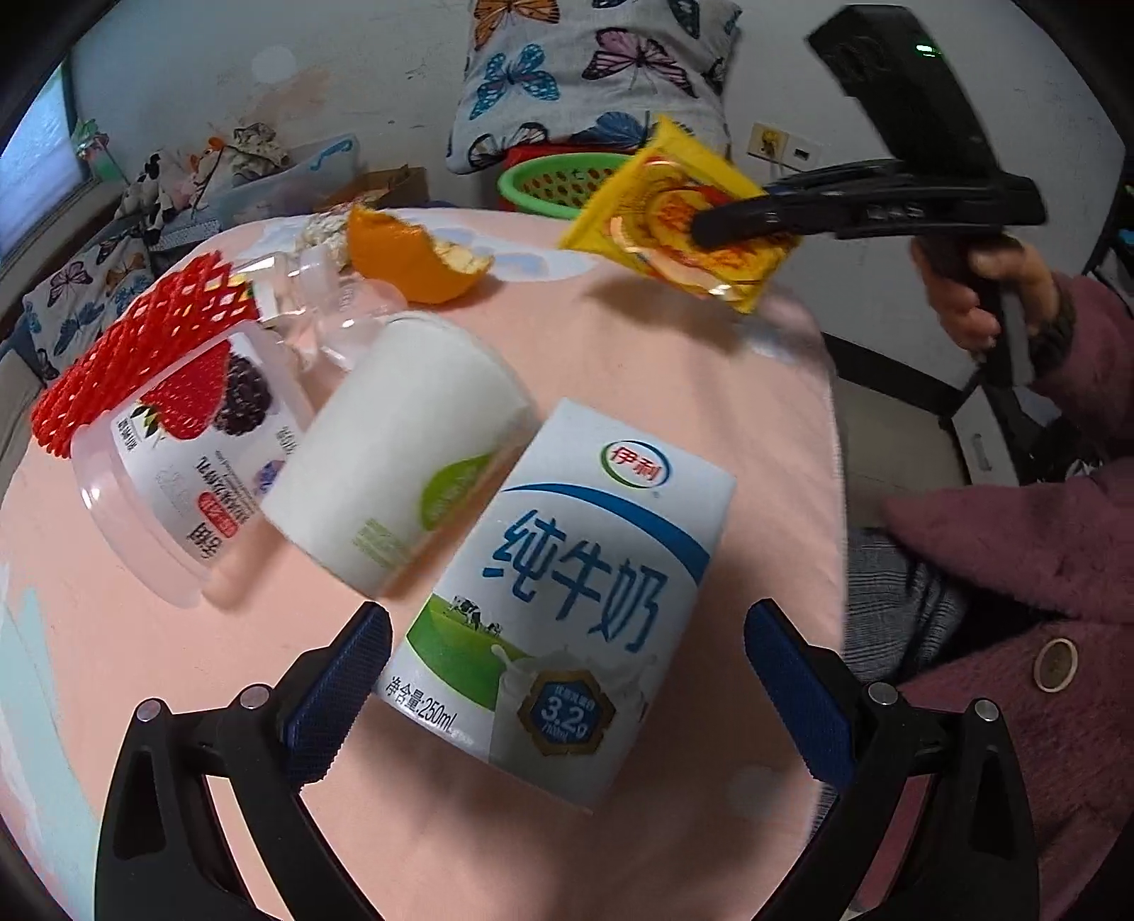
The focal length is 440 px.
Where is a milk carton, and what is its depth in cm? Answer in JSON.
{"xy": [567, 603], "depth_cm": 10.9}
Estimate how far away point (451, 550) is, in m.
0.160
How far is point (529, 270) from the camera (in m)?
0.269
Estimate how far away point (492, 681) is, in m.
0.098
